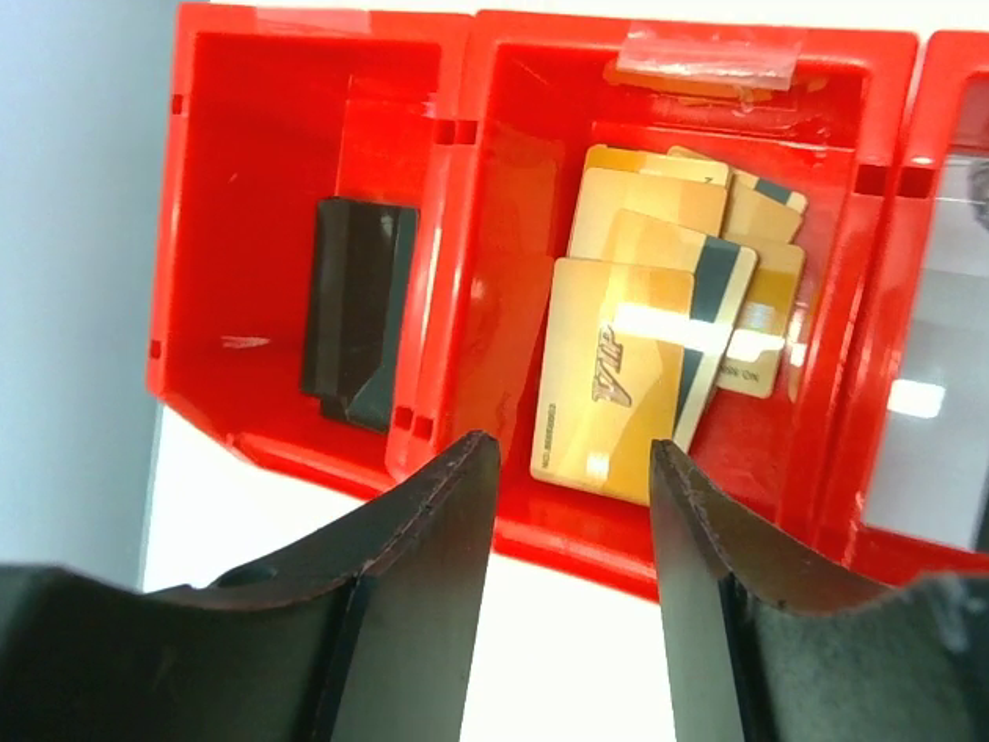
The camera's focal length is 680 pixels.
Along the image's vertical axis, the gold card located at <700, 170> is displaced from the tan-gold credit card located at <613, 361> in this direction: up.
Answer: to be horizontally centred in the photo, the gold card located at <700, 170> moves left.
